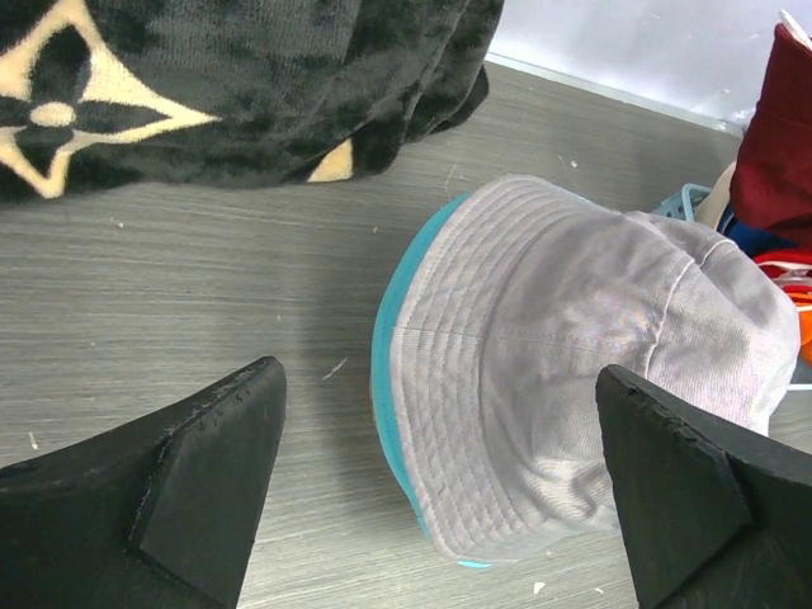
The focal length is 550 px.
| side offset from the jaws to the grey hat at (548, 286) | 5.0 cm to the right |
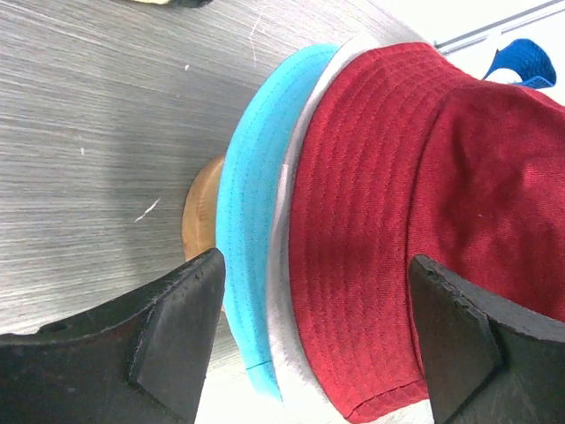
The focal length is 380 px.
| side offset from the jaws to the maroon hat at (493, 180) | 7.3 cm to the right |
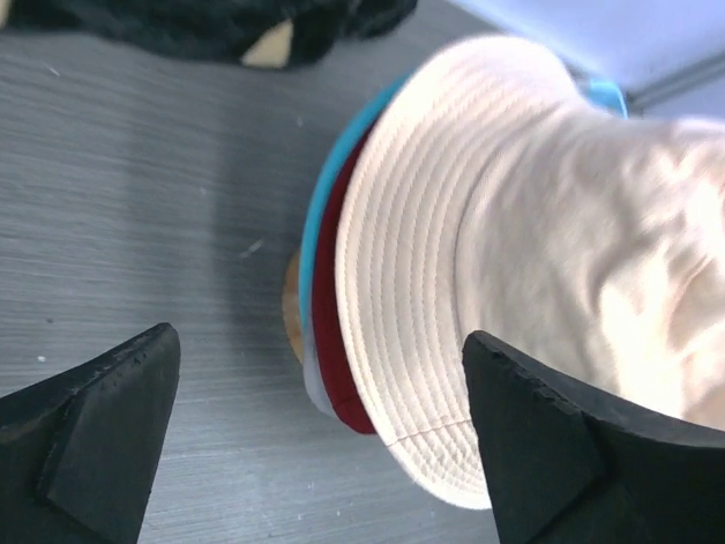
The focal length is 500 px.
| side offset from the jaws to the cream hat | 9.2 cm to the right |
